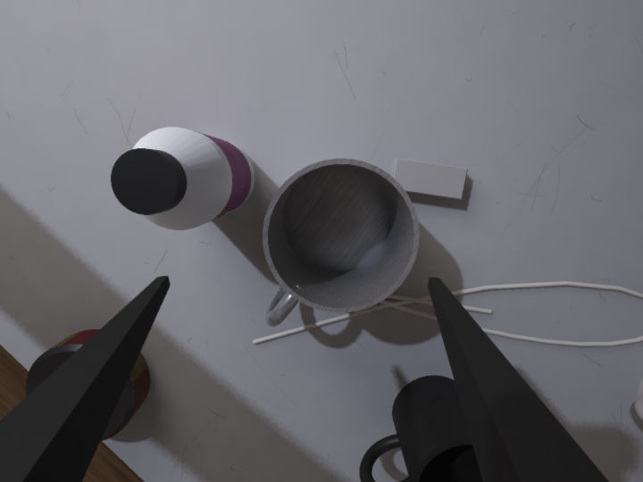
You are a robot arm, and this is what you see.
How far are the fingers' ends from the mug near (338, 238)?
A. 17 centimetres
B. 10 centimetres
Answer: A
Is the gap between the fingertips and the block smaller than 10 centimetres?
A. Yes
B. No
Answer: B
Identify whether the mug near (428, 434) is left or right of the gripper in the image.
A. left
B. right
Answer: B
